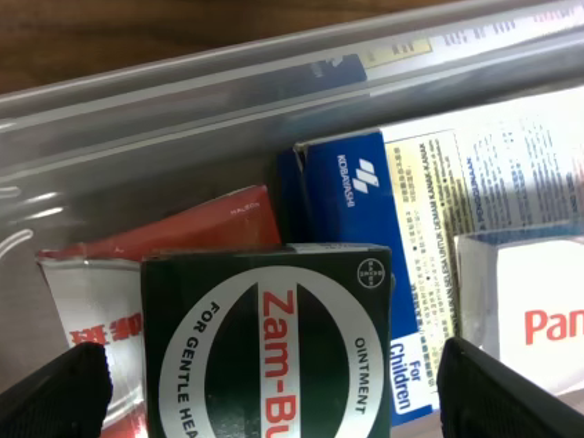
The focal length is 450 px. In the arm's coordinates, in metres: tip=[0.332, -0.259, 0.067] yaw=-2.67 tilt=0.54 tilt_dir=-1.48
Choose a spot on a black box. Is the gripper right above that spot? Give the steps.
Black box: pixel (267, 319)
Where the gripper would land: (245, 344)
Gap right in the image ≈ 0.005 m
Gap up in the image ≈ 0.005 m
Image right, in the arm's axes = (cos(yaw), sin(yaw)) = (cos(-2.67), sin(-2.67)) = (-0.891, -0.454)
Image up, in the arm's axes = (-sin(yaw), cos(yaw)) = (0.454, -0.891)
Move = gap right × image right + gap up × image up = 0.005 × (-0.891, -0.454) + 0.005 × (0.454, -0.891) = (-0.002, -0.007) m
Goal = tip + move = (0.332, -0.259) + (-0.002, -0.007) = (0.330, -0.266) m
Length of the move = √((-0.002)² + (-0.007)²) = 0.007 m
Lined up (within 0.02 m)? 0.007 < 0.02, so yes
